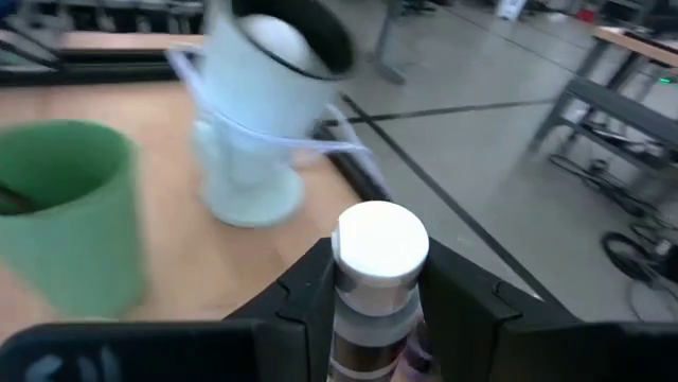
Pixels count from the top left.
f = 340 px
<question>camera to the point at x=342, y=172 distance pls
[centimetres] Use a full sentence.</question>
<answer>From the lens, the point at x=342, y=172 is about 43.1 centimeters away.</answer>
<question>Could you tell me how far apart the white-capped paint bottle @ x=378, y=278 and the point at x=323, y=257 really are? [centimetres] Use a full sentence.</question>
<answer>The straight-line distance between the white-capped paint bottle @ x=378, y=278 and the point at x=323, y=257 is 1.5 centimeters.</answer>
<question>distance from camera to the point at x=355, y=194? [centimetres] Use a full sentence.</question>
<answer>The distance from the camera to the point at x=355, y=194 is 41.1 centimeters.</answer>
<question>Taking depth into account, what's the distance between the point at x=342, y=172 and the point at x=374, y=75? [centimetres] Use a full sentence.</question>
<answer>The vector from the point at x=342, y=172 to the point at x=374, y=75 has a length of 265.4 centimeters.</answer>
